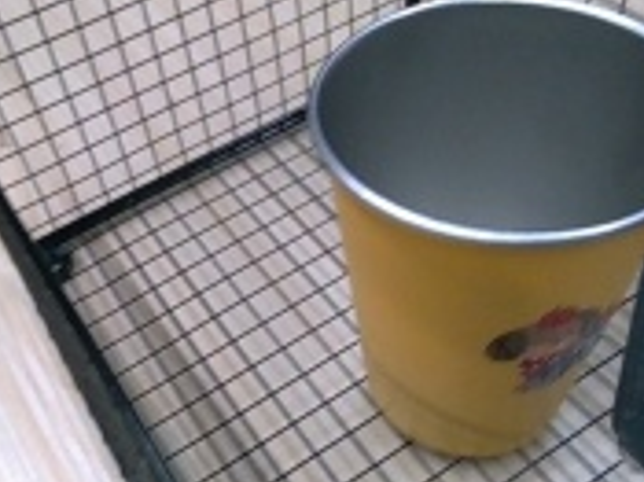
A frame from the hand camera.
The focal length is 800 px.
> What is the distance between the camera and point column 167, row 307 (m)?
0.302
> Report the depth value at point column 362, row 196. (Unit: m)
0.170
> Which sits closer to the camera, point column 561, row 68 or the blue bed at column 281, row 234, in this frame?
not in the image
